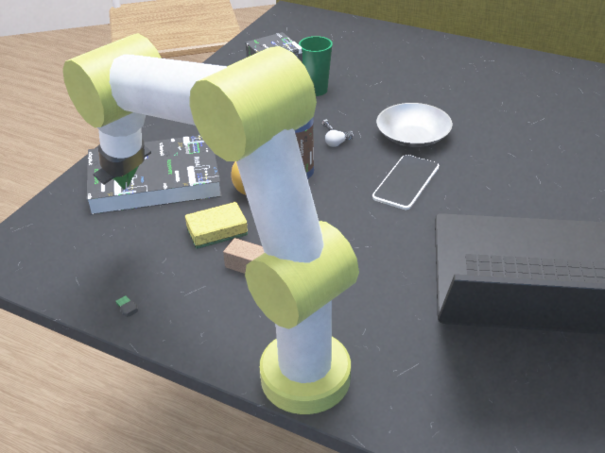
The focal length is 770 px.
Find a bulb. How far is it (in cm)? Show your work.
Position in the image: (337, 138)
Edge pixels: (325, 138), (353, 138)
Span in pixels = 353 - 325 = 28 px
Actual span ≈ 5.3 cm
Distance from the camera = focal length · actual span / span in pixels = 770 · 5.3 / 28 = 145.8 cm
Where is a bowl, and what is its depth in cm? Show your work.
Position in the image: (414, 124)
Edge pixels: (377, 125), (451, 125)
Span in pixels = 451 - 377 = 74 px
Actual span ≈ 13.8 cm
Distance from the camera = focal length · actual span / span in pixels = 770 · 13.8 / 74 = 143.6 cm
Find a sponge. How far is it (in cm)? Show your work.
Position in the image: (216, 225)
Edge pixels: (189, 232), (244, 217)
Span in pixels = √((244 - 189)² + (232 - 217)²) = 57 px
Actual span ≈ 9.1 cm
Distance from the camera = focal length · actual span / span in pixels = 770 · 9.1 / 57 = 122.9 cm
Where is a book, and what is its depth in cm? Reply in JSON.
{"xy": [159, 177], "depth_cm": 133.0}
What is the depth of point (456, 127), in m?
1.488
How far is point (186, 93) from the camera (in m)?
0.834
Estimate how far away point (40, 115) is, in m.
3.134
